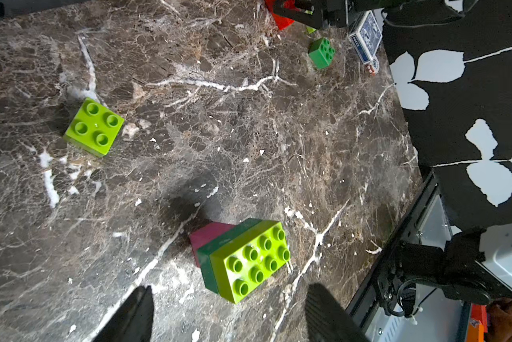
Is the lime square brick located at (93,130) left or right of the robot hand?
Left.
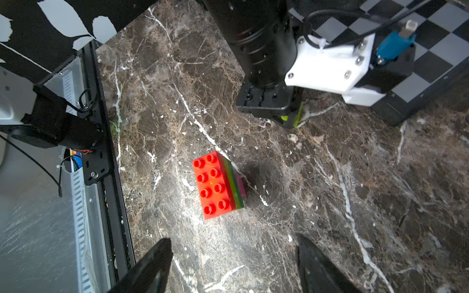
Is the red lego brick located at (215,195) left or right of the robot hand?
Left.
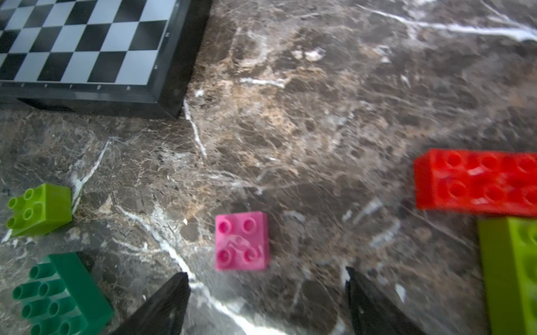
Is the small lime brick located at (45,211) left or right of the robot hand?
Left.
